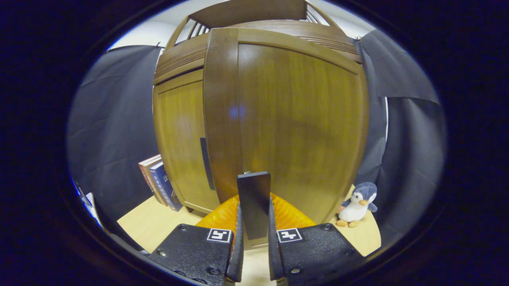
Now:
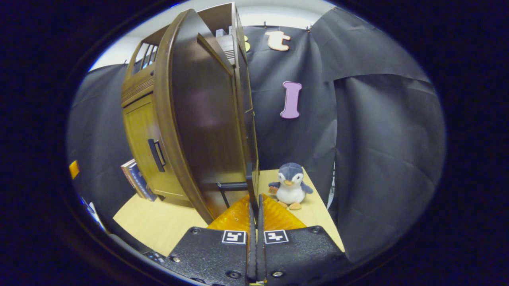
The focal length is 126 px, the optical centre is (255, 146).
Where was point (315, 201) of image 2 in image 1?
[369, 218]
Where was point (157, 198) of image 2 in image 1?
[183, 209]
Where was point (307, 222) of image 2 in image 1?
[363, 240]
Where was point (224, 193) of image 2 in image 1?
moved
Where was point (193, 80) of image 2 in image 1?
moved
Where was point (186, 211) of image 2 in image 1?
hidden
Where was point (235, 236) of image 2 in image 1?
on the gripper
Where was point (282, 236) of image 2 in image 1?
on the gripper
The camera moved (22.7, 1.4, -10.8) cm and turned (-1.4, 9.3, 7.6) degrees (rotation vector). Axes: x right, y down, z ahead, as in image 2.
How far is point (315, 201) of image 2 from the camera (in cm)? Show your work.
In image 1: (369, 218)
Lens distortion: too large to triangulate
Estimated depth ≈ 47.7 cm
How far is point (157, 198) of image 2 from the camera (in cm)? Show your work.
In image 1: (183, 209)
Lens distortion: too large to triangulate
Estimated depth ≈ 54.7 cm
